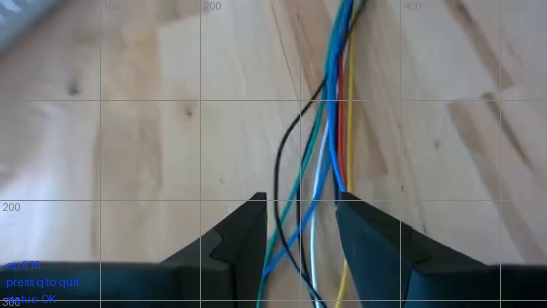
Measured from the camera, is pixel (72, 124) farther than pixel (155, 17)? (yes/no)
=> no
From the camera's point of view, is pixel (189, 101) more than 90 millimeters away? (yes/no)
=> yes
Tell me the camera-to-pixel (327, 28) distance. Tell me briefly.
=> From where the picture was taken, pixel (327, 28) is about 198 millimeters away.
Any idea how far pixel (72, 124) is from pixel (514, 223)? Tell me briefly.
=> The distance from pixel (72, 124) to pixel (514, 223) is 278 millimeters.
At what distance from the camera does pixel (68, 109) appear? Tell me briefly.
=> Relative to the camera, pixel (68, 109) sits at a depth of 204 millimeters.
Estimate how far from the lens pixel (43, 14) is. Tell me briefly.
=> From the viewpoint of this photo, pixel (43, 14) is 247 millimeters away.
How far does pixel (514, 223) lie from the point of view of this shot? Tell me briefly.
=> From the viewpoint of this photo, pixel (514, 223) is 135 millimeters away.
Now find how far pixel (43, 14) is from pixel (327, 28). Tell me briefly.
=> The vector from pixel (327, 28) to pixel (43, 14) has a length of 254 millimeters.
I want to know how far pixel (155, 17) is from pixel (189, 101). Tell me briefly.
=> The segment joining pixel (155, 17) and pixel (189, 101) has a length of 94 millimeters.
